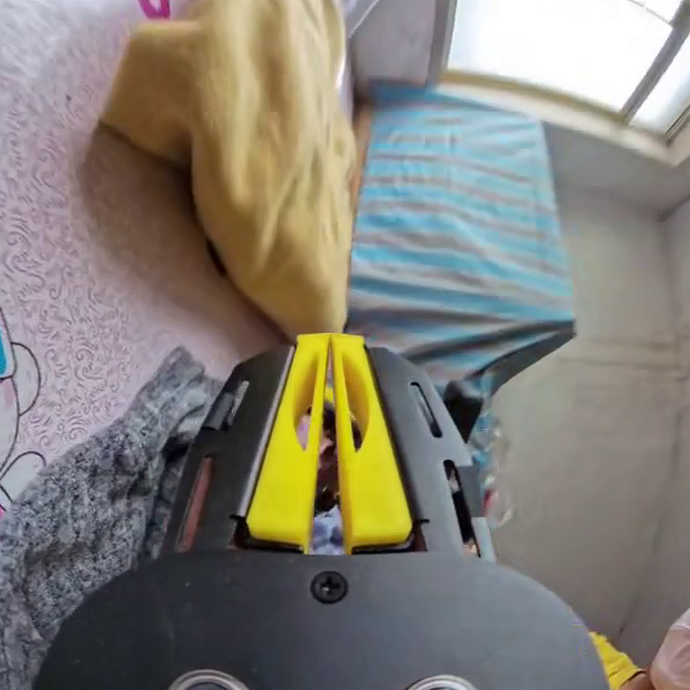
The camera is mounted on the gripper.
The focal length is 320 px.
The estimated depth of point (x=370, y=203) from the camera is one hundred twenty-six centimetres.
The distance of point (x=528, y=601) from point (x=493, y=330) is about one hundred twenty-seven centimetres.
Point (x=528, y=601) has a depth from the camera of four centimetres.
Point (x=486, y=463) lies at roughly one hundred twenty-two centimetres from the camera.
The real-world distance between point (x=370, y=203) and point (x=486, y=463) is approximately one hundred seventeen centimetres.
